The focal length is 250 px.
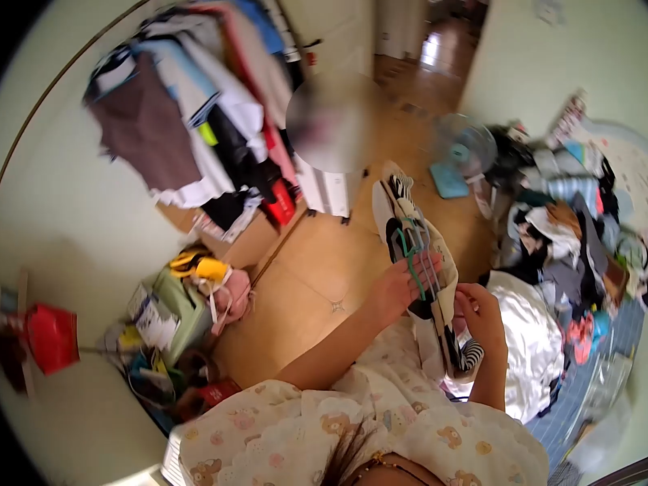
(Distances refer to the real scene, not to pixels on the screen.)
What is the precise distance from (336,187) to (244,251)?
25.19 inches

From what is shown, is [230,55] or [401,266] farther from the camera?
[230,55]

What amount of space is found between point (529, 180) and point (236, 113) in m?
1.440

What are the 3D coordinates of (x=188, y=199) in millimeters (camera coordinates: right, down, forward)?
(-582, -184, 944)

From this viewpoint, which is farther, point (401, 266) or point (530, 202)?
point (530, 202)

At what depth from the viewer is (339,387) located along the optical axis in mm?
390

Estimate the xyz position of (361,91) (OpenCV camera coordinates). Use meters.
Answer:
(0.238, -1.040, 1.464)

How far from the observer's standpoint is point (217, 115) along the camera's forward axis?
66.5 centimetres

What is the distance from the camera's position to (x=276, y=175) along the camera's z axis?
1.300 meters

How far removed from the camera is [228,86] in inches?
23.08

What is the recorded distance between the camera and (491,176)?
1.248 meters

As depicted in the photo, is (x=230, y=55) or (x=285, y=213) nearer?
(x=230, y=55)

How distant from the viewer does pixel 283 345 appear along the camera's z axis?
4.534 feet

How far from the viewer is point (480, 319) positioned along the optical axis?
1.088 feet

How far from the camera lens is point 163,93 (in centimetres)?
52.3

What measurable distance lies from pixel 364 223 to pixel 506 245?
0.853 meters

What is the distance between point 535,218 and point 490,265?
1.361 feet

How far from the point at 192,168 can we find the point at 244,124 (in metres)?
0.274

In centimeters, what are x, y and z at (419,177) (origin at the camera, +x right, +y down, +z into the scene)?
(69.2, -48.1, 167.9)

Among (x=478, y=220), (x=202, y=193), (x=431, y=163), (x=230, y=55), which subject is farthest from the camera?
(x=431, y=163)

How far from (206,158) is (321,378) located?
78.8cm

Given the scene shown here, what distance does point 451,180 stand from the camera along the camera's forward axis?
157.0 cm

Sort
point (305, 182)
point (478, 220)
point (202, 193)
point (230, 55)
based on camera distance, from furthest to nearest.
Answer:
point (478, 220)
point (305, 182)
point (202, 193)
point (230, 55)
